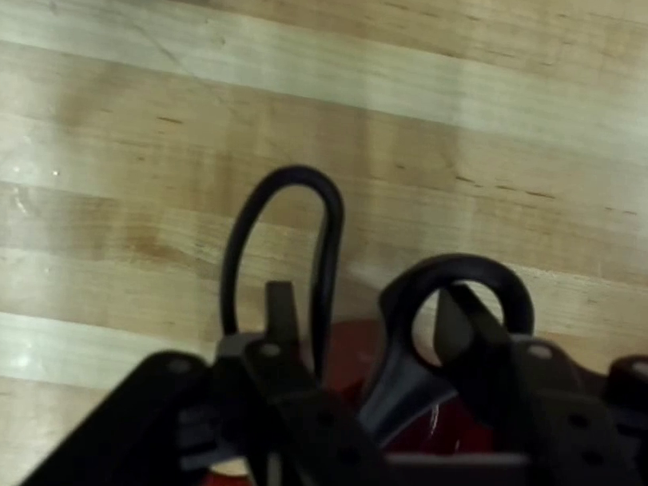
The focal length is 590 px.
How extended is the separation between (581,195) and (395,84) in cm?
9.3

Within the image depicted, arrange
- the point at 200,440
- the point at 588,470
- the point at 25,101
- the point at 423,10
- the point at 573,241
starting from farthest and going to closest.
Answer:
the point at 573,241 → the point at 423,10 → the point at 25,101 → the point at 200,440 → the point at 588,470

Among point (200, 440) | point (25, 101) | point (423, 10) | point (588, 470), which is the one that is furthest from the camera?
point (423, 10)

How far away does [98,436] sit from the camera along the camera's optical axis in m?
0.09

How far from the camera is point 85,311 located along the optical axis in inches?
9.03

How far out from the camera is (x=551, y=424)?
9.8cm

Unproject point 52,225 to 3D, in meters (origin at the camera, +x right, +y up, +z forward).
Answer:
(-0.108, 0.007, 0.223)

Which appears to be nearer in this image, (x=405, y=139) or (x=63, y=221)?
(x=63, y=221)

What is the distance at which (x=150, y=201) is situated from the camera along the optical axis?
0.751ft

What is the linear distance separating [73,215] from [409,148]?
13.8 cm

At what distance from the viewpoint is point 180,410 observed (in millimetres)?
105

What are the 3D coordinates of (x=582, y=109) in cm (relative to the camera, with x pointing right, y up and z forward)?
(10.6, 5.5, 25.7)

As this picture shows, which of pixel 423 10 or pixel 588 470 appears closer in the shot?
pixel 588 470

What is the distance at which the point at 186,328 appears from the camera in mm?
237

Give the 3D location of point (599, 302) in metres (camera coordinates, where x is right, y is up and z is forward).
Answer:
(0.119, -0.026, 0.269)

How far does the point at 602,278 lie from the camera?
268 millimetres

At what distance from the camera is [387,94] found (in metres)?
0.24

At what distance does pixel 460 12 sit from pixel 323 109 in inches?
2.64

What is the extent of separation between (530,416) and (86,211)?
0.18m

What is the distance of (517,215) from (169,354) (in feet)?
0.60

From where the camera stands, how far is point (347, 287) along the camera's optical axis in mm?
247

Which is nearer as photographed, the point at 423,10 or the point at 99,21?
the point at 99,21

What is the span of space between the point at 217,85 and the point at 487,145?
11.3 centimetres
